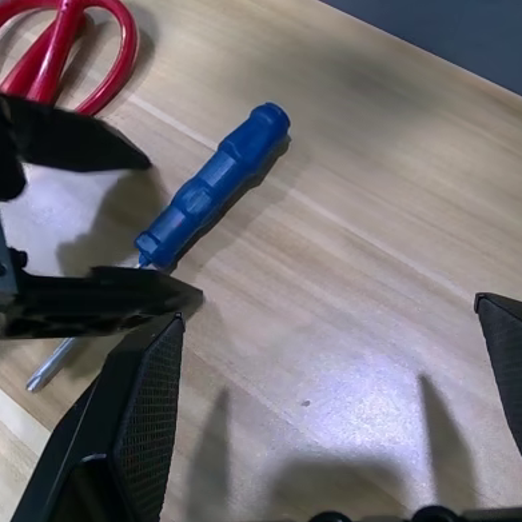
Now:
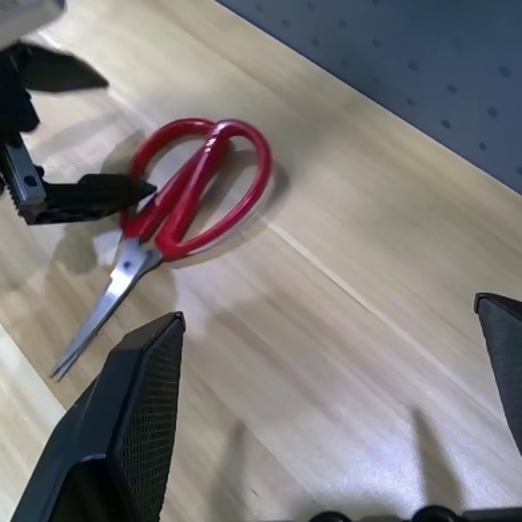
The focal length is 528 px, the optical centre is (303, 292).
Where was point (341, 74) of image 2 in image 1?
out of view
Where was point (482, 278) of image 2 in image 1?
[367, 119]
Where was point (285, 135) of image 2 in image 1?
[145, 3]
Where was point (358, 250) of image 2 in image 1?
[236, 109]
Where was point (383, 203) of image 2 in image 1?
[258, 59]
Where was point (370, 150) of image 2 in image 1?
[239, 7]
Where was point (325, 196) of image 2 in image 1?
[195, 60]
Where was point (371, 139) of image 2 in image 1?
out of view
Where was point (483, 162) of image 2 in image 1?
[356, 1]
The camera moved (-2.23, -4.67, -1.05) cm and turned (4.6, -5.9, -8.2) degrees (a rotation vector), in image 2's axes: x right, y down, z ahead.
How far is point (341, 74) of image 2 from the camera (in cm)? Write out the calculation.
In image 1: out of view, so can't triangulate
Depth ≈ 30.2 cm
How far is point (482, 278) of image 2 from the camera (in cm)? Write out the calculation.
In image 1: (367, 119)
Lens distortion: small
Without the rotation = (367, 119) rotated by (-4.6, 5.9, 8.2) degrees = (442, 176)
Parallax in y = 176 − 278 = -102 px
Pixels from centre = 176 − 292 = -116 px
Depth = (focal length × move down − pixels from centre × move ahead) ÷ parallax = (528 × (-4.67) − (-116) × (-1.05)) ÷ (-102) = (-2465.76 − 121.8) ÷ (-102) = -2587.56 ÷ (-102) = 25.4 cm
